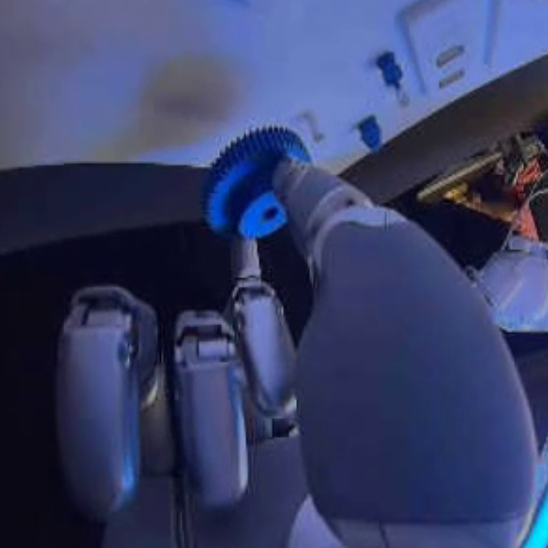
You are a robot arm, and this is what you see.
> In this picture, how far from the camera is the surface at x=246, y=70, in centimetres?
about 12.4 centimetres
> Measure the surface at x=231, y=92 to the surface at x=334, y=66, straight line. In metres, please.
about 0.067 metres
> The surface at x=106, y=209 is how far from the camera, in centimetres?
about 18.8 centimetres
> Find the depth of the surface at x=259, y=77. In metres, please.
about 0.133 metres
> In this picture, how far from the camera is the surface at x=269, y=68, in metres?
about 0.128 metres
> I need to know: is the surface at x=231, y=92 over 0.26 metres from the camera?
no
